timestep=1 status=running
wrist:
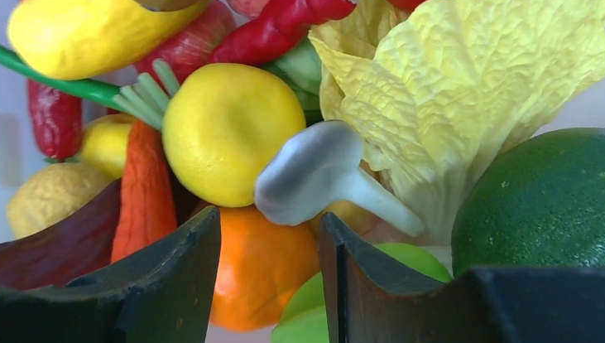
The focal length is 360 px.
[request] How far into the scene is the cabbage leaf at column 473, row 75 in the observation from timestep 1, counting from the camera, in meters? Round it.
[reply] 0.12
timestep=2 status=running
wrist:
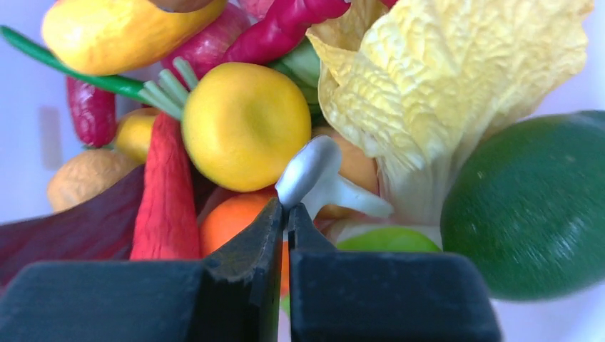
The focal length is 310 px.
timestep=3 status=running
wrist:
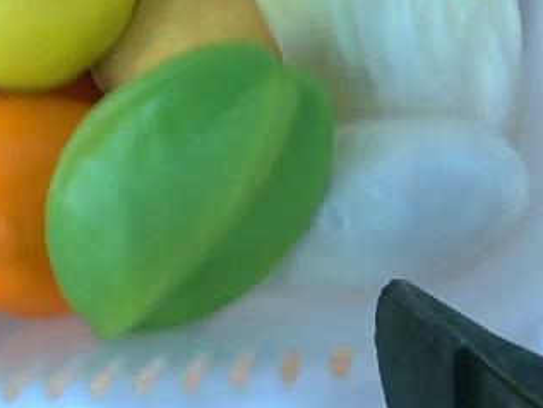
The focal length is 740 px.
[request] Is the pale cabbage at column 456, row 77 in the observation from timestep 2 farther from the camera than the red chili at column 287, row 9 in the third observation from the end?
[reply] Nope
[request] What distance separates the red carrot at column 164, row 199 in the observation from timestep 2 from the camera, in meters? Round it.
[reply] 0.17
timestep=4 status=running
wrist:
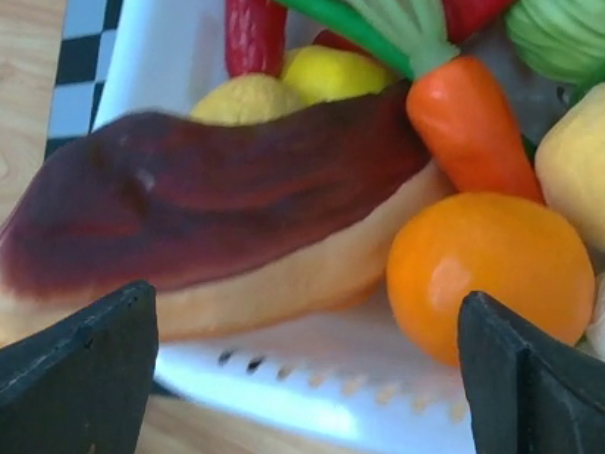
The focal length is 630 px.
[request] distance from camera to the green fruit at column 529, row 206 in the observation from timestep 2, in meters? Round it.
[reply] 0.11
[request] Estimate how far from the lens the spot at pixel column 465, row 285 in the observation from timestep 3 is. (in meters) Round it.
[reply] 0.19
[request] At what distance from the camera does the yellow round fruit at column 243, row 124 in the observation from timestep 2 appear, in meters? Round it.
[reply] 0.15
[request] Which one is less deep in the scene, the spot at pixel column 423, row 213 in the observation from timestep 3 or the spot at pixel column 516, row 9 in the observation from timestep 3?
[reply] spot at pixel column 423, row 213 in the observation from timestep 3
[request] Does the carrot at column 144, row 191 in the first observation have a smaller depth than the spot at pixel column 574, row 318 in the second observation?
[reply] Nope
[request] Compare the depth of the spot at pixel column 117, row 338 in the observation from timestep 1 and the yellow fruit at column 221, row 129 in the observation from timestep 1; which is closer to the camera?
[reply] spot at pixel column 117, row 338 in the observation from timestep 1
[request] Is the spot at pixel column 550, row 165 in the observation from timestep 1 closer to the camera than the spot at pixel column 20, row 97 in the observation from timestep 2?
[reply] Yep
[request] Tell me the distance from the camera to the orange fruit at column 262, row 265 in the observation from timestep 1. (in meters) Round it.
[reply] 0.18
